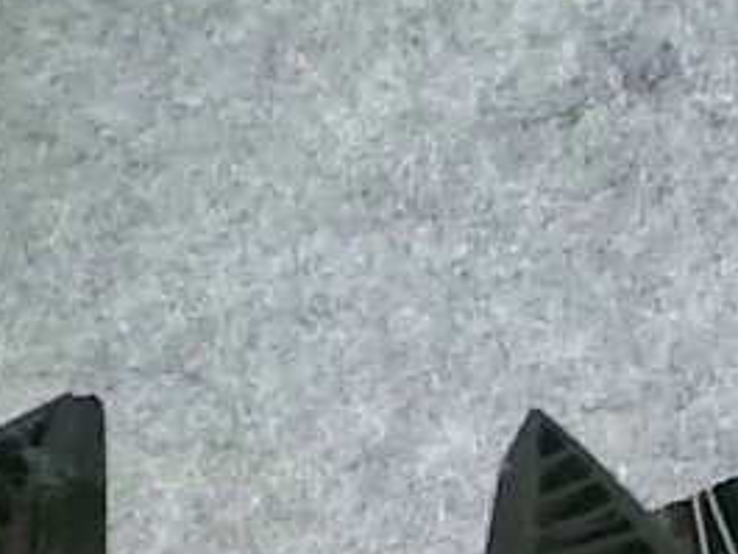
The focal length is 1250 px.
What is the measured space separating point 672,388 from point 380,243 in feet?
0.267

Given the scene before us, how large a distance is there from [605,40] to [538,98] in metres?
0.018

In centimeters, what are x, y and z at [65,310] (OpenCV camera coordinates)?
(-6.2, 0.7, 25.5)

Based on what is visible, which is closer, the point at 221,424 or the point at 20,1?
the point at 20,1

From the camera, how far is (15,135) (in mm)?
242

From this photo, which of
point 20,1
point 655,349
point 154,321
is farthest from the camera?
point 655,349

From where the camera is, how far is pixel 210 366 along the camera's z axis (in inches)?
10.58

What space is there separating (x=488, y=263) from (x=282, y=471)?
0.065 metres

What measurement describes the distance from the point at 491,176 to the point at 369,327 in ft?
0.137

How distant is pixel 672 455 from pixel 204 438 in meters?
0.113

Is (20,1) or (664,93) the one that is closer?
(20,1)

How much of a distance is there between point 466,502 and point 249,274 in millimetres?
78

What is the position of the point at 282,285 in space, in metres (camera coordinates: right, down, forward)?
(-0.018, 0.002, 0.269)

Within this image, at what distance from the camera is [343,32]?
257mm

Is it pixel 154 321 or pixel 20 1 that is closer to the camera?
pixel 20 1

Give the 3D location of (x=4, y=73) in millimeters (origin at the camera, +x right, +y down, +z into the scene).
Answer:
(-71, -40, 238)

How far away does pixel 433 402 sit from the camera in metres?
0.288

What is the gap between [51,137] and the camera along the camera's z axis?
0.800 feet

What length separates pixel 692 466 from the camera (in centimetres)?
31.4

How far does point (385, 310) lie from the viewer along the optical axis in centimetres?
27.8

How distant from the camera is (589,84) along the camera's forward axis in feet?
0.907

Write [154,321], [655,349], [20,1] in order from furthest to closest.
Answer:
1. [655,349]
2. [154,321]
3. [20,1]

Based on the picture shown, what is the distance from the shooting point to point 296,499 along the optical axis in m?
0.284
